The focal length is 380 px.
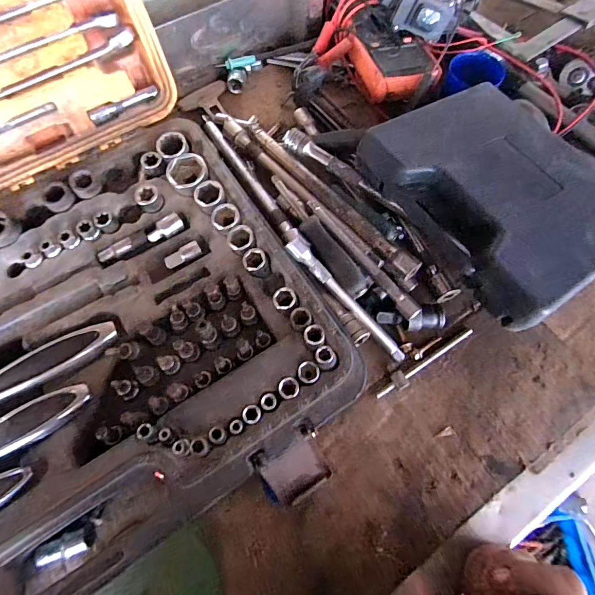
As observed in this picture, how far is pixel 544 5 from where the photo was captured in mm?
506

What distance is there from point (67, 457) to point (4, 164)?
300 mm

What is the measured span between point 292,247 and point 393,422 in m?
0.182

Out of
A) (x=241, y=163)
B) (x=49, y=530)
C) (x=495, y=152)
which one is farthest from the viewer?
(x=241, y=163)

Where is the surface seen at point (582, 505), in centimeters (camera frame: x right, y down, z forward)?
(97.4, 69.8, 139.9)

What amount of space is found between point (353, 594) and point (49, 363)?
314mm

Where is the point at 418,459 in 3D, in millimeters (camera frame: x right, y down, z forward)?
(104, 137, 346)

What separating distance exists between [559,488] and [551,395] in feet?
0.245

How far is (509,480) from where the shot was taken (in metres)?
0.341

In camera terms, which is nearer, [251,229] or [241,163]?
[251,229]

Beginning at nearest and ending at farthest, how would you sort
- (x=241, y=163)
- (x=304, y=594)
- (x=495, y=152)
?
(x=304, y=594) → (x=495, y=152) → (x=241, y=163)

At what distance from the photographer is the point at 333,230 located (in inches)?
14.55

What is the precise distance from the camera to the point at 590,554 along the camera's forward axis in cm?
134.9

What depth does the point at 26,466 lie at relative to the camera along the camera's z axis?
301 millimetres

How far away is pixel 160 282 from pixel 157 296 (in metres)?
0.014

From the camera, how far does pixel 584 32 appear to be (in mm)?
474

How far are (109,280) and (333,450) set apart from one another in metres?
0.261

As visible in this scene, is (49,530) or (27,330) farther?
(27,330)

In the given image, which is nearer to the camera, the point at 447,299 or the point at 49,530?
the point at 49,530

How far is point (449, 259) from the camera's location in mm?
378

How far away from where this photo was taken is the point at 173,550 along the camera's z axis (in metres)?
0.321

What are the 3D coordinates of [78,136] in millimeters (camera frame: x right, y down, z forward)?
(-238, -177, 387)

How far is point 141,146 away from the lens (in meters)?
0.406
